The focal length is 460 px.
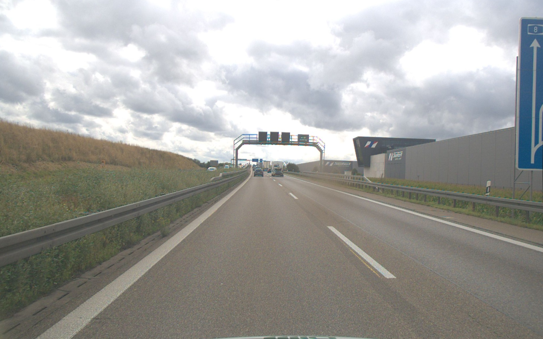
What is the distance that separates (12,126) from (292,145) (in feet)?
129

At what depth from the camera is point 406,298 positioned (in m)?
5.60

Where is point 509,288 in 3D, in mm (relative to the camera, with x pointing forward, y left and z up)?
(6101, -3124, -1546)

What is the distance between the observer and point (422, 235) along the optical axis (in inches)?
442

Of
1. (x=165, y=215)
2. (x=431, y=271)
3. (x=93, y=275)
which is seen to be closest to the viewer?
(x=93, y=275)

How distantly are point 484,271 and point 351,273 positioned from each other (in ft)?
7.19

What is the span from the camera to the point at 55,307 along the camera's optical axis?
5221 millimetres

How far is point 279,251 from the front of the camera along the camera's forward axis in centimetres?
881

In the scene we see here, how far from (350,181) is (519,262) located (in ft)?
122

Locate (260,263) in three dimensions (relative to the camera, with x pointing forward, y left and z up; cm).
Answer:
(761, 25, -153)

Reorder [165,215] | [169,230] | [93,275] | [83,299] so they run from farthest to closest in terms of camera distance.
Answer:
[165,215], [169,230], [93,275], [83,299]

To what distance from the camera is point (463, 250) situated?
9.06 metres

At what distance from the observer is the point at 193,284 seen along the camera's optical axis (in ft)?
20.1

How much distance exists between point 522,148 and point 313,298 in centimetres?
1585

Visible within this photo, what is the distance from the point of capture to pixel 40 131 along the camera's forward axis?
5910 cm

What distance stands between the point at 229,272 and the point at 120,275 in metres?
1.56

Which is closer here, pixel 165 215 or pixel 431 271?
pixel 431 271

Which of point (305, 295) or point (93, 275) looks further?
point (93, 275)

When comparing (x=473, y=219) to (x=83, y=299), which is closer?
(x=83, y=299)

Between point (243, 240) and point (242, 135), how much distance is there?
63.9 meters

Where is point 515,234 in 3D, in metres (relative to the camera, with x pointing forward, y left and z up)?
(11.75, -6.16, -1.66)

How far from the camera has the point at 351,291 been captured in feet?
19.3

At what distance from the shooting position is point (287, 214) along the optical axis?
51.9 ft
